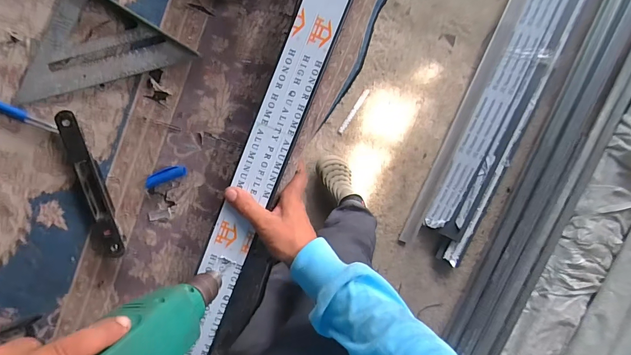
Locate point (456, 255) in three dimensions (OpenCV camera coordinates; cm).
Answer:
(50.2, 27.7, 125.1)

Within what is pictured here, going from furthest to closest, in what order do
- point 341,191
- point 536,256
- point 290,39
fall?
1. point 536,256
2. point 341,191
3. point 290,39

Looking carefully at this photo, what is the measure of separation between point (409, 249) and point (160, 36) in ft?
3.590

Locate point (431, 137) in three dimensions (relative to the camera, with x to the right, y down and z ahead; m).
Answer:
(0.407, -0.141, 1.236)

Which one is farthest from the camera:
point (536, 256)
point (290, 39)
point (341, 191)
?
point (536, 256)

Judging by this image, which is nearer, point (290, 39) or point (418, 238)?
point (290, 39)

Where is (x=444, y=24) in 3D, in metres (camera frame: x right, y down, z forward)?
(0.449, -0.533, 1.225)

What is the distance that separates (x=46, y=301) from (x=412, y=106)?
110.9 centimetres

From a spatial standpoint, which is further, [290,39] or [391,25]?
[391,25]

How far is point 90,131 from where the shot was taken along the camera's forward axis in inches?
17.46

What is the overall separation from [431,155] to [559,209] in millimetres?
509

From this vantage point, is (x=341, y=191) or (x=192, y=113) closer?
(x=192, y=113)

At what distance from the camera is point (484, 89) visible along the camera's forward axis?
1.220 meters

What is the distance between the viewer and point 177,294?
307mm

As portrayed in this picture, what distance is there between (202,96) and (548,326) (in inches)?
58.08

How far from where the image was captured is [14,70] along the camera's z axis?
1.420ft

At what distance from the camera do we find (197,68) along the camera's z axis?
44.0 cm

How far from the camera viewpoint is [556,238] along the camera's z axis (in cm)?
127.5

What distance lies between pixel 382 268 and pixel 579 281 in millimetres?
705

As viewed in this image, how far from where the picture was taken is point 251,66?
1.448ft

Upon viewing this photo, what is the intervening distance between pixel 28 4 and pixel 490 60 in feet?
4.122

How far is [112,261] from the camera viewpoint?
46.0 centimetres

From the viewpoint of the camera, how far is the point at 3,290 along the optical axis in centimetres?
46.1
